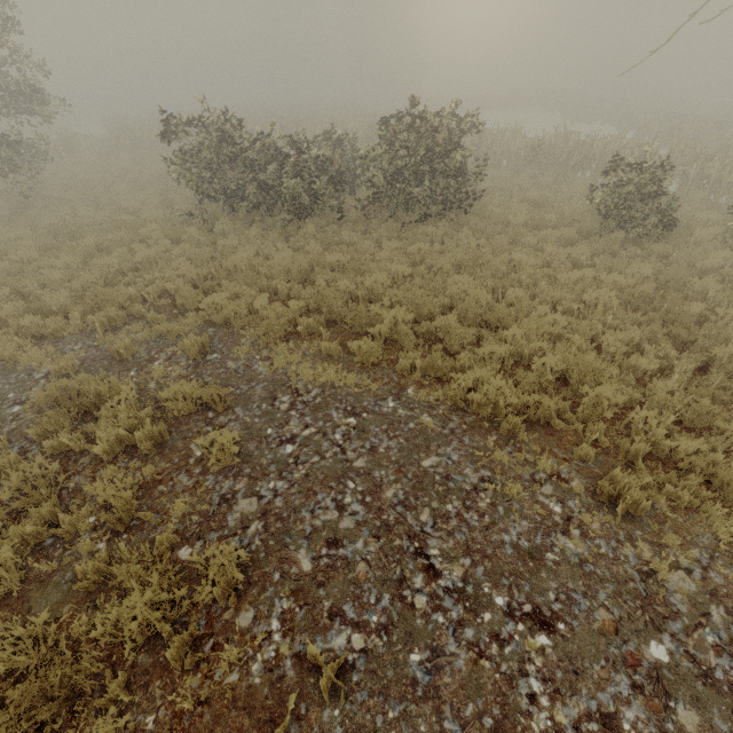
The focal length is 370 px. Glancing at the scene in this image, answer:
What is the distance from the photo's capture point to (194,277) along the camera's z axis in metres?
9.34

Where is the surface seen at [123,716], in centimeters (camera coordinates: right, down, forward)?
(-197, 284, 297)

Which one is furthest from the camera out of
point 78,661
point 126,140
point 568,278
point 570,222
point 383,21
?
point 383,21

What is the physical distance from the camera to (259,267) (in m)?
9.66

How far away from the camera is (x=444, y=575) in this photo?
13.3 feet

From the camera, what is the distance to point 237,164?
37.8ft

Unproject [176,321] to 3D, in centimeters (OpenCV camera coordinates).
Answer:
(-438, -105, 848)

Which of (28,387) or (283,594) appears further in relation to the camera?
(28,387)

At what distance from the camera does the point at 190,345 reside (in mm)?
7223

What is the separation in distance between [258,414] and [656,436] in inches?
232

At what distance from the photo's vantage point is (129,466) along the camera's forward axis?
524 cm

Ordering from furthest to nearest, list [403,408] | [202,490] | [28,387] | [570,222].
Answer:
[570,222] > [28,387] > [403,408] > [202,490]

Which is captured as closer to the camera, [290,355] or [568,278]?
[290,355]

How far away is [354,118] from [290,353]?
95.6ft

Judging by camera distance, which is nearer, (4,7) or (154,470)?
(154,470)

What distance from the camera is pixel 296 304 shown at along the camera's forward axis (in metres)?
8.44

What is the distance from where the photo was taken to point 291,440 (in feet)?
18.4

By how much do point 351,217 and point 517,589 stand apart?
11.7 m

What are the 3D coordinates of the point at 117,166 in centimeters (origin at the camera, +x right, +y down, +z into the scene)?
(-1482, -1189, 2180)

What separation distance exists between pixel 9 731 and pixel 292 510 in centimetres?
282

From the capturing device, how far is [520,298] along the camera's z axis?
25.5 ft

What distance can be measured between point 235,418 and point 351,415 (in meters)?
1.90

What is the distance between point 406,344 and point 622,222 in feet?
30.5
